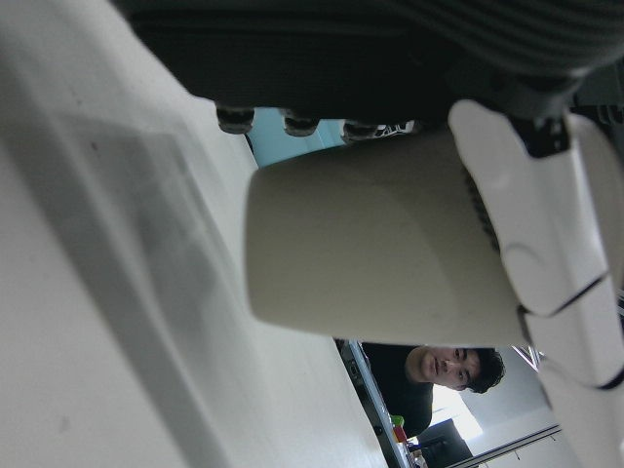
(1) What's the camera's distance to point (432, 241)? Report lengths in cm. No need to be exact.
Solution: Roughly 10 centimetres.
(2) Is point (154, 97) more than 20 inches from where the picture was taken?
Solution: No
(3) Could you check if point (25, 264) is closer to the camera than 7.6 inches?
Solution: Yes
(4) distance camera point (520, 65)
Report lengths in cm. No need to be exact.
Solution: 6 centimetres.
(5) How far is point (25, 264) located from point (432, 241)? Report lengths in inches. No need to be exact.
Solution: roughly 3 inches
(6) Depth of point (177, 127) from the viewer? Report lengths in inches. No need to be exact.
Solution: Depth: 10 inches.
